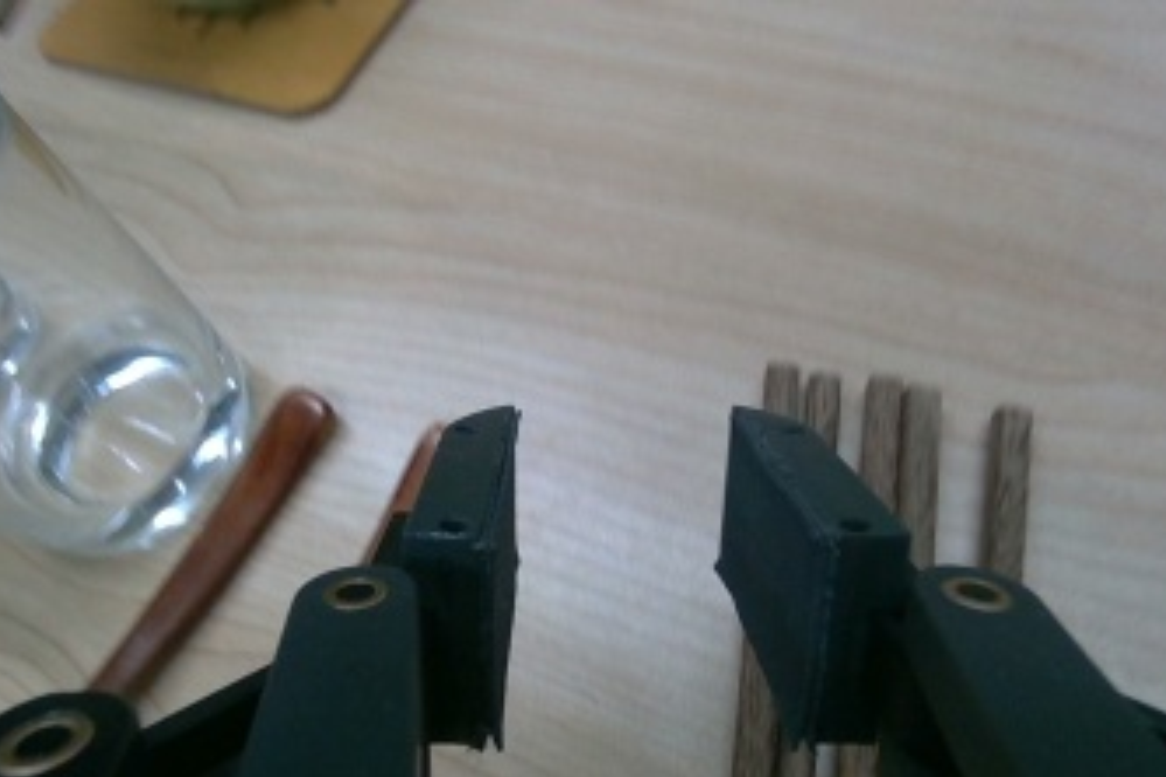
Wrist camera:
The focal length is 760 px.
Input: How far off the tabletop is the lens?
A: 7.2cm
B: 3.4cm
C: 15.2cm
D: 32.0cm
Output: C
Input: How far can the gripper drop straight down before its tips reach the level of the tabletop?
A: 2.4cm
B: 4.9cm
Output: B
